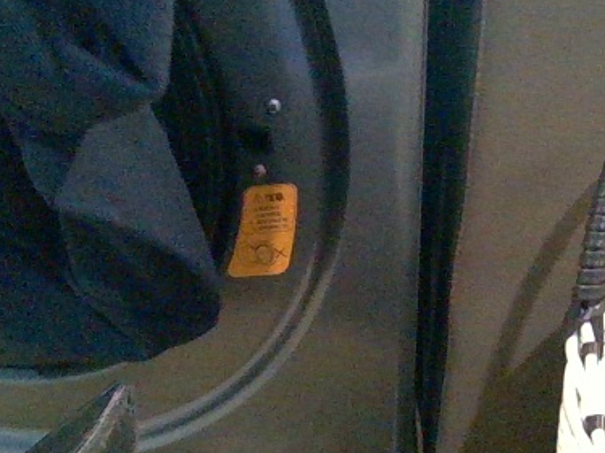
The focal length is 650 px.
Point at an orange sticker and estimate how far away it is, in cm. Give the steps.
Location: (265, 236)
Edge pixels: (240, 225), (294, 237)
Span in the image = √((294 − 240)² + (237 − 225)²) = 55 px
Physical span ≈ 3.2 cm
Distance = focal length × physical span ÷ span in the image = 650 × 3.2 ÷ 55 = 37.8 cm
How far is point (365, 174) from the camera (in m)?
0.349
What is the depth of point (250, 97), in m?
0.332
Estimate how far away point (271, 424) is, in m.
0.452
